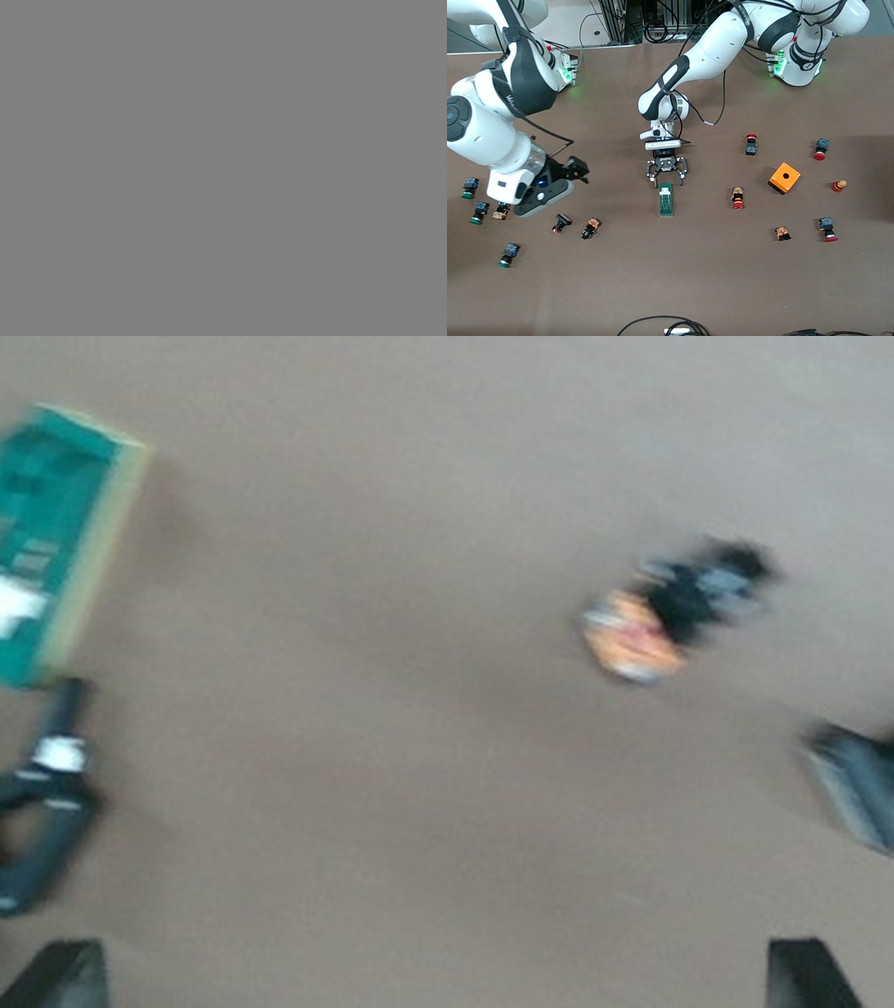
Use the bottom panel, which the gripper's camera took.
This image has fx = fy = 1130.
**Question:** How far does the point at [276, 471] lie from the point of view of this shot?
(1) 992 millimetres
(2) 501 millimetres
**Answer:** (2) 501 millimetres

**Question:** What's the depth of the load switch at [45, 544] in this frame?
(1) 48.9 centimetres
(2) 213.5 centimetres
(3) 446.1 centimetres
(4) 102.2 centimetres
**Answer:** (1) 48.9 centimetres

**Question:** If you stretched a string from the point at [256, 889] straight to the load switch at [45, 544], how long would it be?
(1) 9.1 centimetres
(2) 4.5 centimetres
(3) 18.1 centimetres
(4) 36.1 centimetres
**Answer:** (3) 18.1 centimetres

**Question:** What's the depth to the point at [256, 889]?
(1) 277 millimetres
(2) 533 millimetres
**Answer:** (2) 533 millimetres

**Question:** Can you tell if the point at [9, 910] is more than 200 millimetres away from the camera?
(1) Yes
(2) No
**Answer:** (1) Yes

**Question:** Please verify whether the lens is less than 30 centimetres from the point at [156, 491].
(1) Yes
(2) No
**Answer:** (2) No

